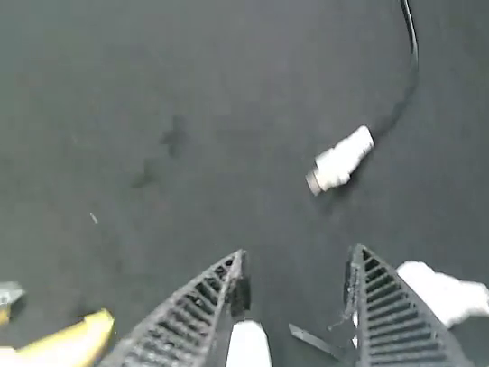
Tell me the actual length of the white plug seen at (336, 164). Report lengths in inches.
2.1 in
